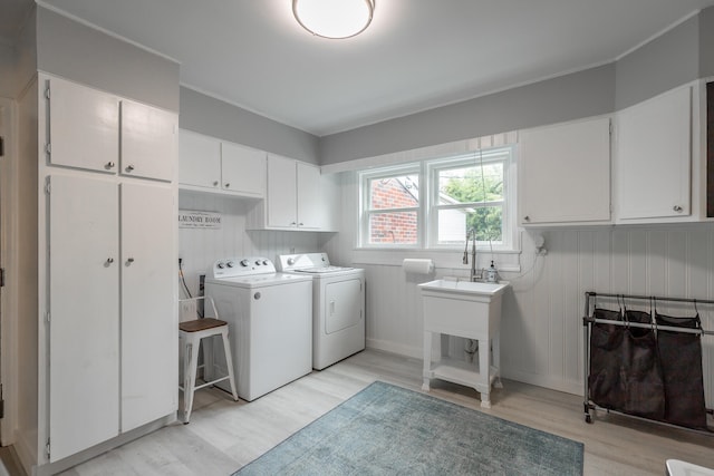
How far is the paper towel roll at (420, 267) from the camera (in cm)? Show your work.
Opposite edges: (402, 265), (434, 267)
True size ≈ 32.5 cm
Size in pixels = √((434 - 402)² + (267 - 265)²) = 32 px
Focal length ≈ 330 px
Depth = focal length × true size / size in pixels = 330 × 32.5 / 32 = 335.2 cm
